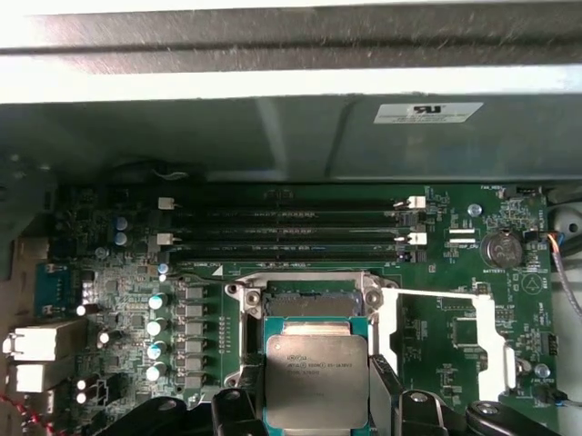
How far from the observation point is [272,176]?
21.1cm

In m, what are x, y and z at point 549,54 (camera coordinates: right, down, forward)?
(0.051, -0.033, 0.070)

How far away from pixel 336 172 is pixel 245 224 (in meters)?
0.063

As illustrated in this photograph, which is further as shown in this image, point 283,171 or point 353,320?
point 283,171

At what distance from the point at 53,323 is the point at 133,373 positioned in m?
0.054

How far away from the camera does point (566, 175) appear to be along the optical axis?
0.207 meters

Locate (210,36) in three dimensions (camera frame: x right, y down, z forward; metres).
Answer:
(-0.016, -0.038, 0.073)

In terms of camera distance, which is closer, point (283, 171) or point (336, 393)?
point (336, 393)

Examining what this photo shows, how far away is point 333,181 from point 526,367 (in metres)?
0.150

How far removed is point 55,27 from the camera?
0.074 metres

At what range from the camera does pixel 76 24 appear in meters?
0.074

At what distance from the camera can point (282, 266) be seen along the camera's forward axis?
8.52 inches

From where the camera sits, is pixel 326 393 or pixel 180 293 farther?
pixel 180 293

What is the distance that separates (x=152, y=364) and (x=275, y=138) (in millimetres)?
158

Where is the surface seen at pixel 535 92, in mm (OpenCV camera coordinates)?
(48, -26, 70)

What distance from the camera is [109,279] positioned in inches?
8.66

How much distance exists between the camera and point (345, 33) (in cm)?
7.1

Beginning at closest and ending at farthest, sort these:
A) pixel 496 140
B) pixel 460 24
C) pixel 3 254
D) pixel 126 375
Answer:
pixel 460 24 < pixel 496 140 < pixel 3 254 < pixel 126 375

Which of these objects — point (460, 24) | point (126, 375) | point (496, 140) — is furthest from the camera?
point (126, 375)

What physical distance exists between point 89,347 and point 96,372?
0.016 m

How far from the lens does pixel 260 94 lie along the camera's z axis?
72 millimetres

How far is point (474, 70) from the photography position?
0.231 feet

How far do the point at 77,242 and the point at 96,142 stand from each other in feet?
0.332
